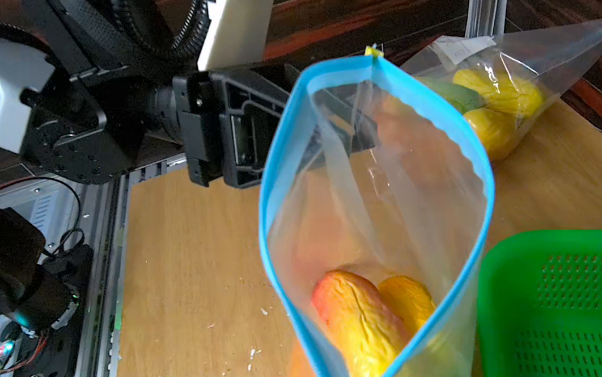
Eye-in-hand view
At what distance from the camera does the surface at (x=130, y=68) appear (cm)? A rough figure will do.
25cm
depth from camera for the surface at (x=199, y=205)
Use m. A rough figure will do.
0.61m
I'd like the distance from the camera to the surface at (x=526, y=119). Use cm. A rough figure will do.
44cm
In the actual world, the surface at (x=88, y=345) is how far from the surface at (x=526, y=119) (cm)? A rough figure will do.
59cm
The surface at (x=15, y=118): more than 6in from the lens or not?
Yes
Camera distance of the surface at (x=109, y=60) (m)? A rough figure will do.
0.25m
